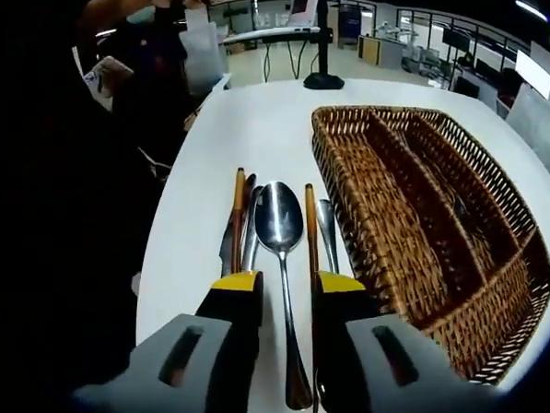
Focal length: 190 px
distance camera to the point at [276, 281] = 14.4 centimeters
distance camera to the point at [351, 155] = 22.6 centimeters
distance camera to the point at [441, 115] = 21.1 centimeters
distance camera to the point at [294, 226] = 16.7 centimeters
